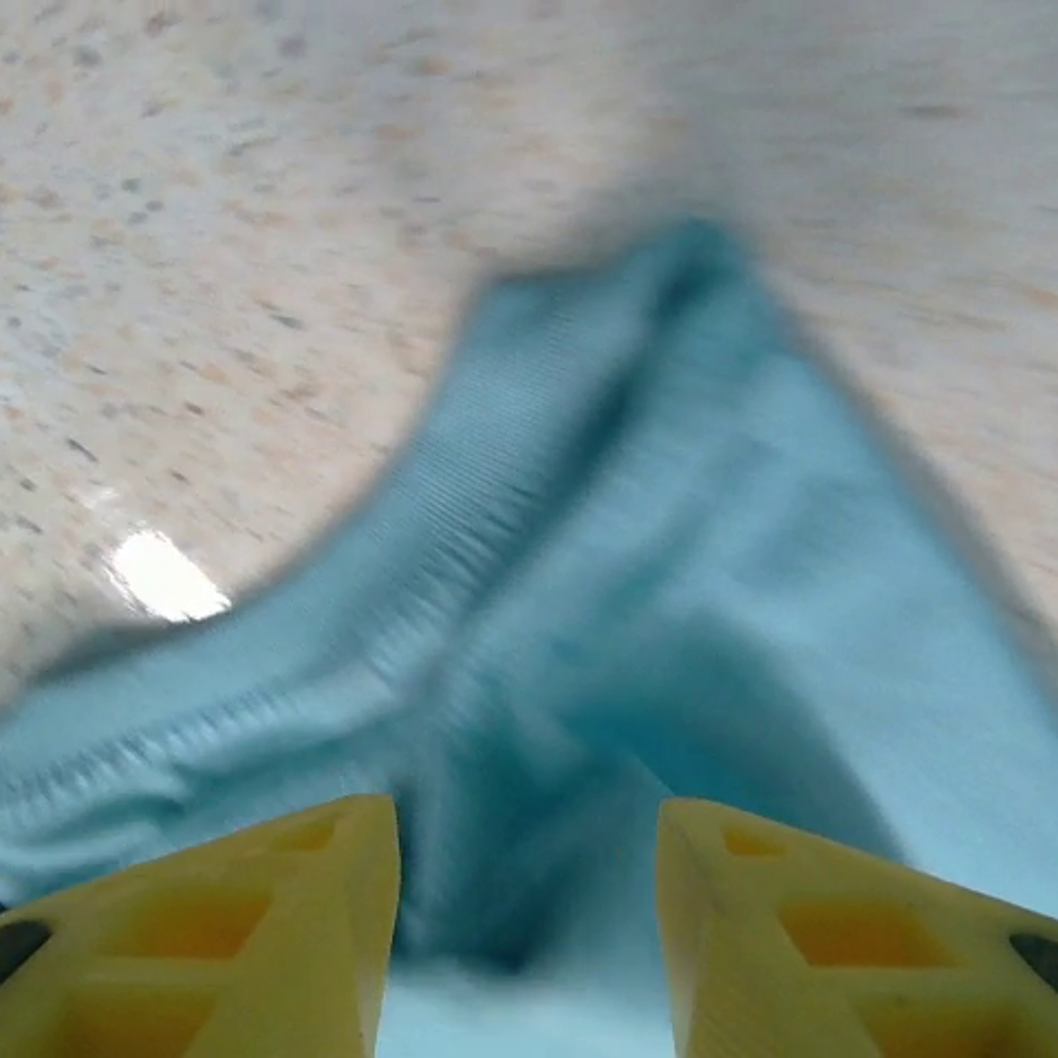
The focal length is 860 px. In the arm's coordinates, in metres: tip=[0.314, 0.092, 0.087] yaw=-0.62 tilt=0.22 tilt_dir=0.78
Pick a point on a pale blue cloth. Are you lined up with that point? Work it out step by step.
Pale blue cloth: pixel (644, 574)
Where the gripper would land: (515, 629)
Error right in the picture ≈ 0.022 m
Error up in the picture ≈ 0.010 m
Picture right, in the arm's axes = (cos(yaw), sin(yaw)) = (cos(-0.62), sin(-0.62)) = (0.814, -0.581)
Picture up, in the arm's axes = (-sin(yaw), cos(yaw)) = (0.581, 0.814)
Move = error right × picture right + error up × picture up = 0.022 × (0.814, -0.581) + 0.010 × (0.581, 0.814) = (0.024, -0.005) m
Target = tip + move = (0.314, 0.092) + (0.024, -0.005) = (0.338, 0.087) m
Distance to move = √(0.024² + (-0.005)²) = 0.025 m
Lined up (within 0.02 m)? 0.025 ≥ 0.02, so no
